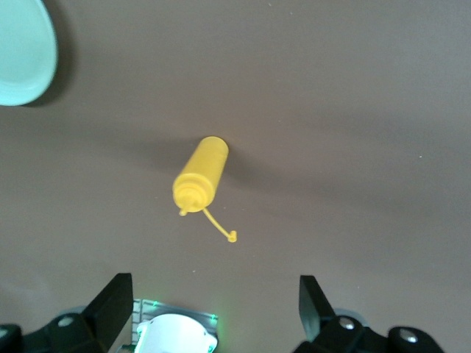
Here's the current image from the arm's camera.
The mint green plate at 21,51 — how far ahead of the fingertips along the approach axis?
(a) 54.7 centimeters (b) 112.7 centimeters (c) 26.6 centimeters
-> (c)
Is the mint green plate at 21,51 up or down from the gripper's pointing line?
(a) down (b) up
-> (b)
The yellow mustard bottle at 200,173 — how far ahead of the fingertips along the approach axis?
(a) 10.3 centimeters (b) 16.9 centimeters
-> (b)
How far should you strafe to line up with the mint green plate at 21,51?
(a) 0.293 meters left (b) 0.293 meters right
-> (a)
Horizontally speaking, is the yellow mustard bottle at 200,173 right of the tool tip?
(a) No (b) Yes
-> (a)
